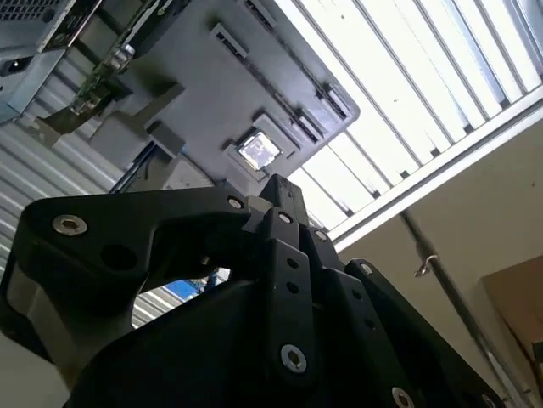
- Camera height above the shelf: 35.3 cm
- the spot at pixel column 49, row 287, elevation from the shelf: 30.5 cm
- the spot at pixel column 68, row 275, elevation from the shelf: 30.5 cm
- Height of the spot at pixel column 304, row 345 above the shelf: 31.0 cm
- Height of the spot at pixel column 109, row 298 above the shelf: 30.6 cm
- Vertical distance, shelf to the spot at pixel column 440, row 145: 0.0 cm
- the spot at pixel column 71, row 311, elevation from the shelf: 30.8 cm
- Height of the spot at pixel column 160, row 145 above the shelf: 4.5 cm
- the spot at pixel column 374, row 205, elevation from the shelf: 0.0 cm
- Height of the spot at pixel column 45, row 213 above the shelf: 29.5 cm
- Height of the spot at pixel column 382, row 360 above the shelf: 30.9 cm
